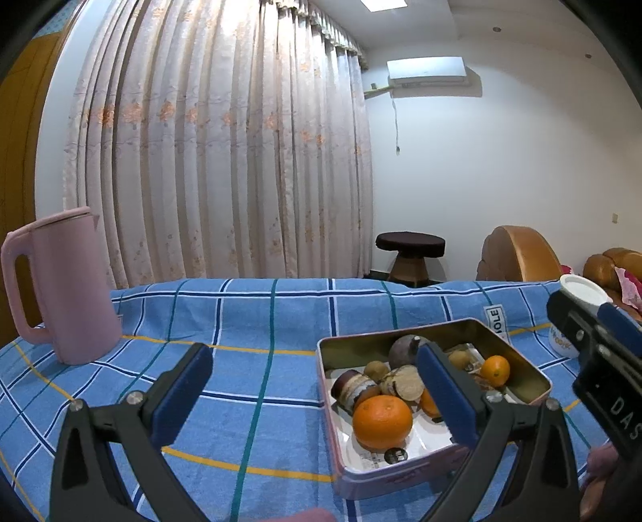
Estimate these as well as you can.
Is the spot at pixel x=315, y=219 set back farther from the camera than the spot at pixel x=124, y=383? Answer yes or no.
Answer: yes
The spot at pixel x=243, y=169 — depth? Roughly is fine. Don't use digits.
Answer: one hundred fifteen centimetres
The spot at pixel x=421, y=429 vs the spot at pixel x=355, y=273, which is nearer the lens?
Answer: the spot at pixel x=421, y=429
What's the range from the camera to the spot at pixel x=292, y=118? Roughly is fine. Don't use digits.
Answer: one hundred thirty-three centimetres
In this picture, how far from the camera is the spot at pixel x=284, y=364? Roughly is fine. Don't use digits.
Answer: twenty-seven centimetres
